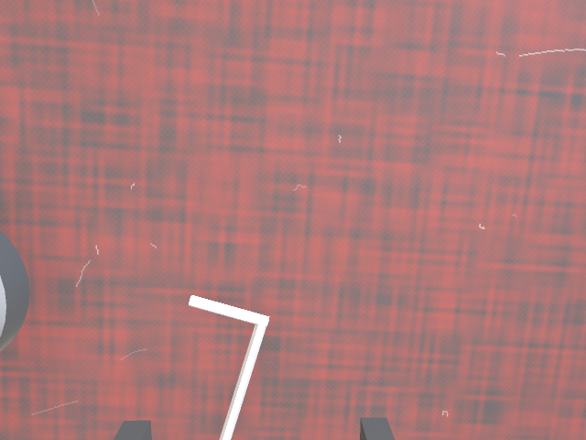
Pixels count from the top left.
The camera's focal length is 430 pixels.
[request] Depth to the hex key at (248, 358), please.
[reply] I'd say 6.7 in.
[request] Let me check the distance from the hex key at (248, 358) to the spot at pixel (239, 231).
[reply] approx 2.0 in
[request] How far away does the spot at pixel (508, 47) sit from the point where this was shot?
[reply] About 6.4 in from the camera.
[request] What distance is the spot at pixel (560, 177) from the camera at?
[reply] Around 6.7 in.
[request] How far is the spot at pixel (137, 129) from me, looking through this camera?
[reply] It's about 6.3 in away.
[request] how far the spot at pixel (190, 109) from the spot at pixel (255, 331)
[reply] roughly 3.5 in
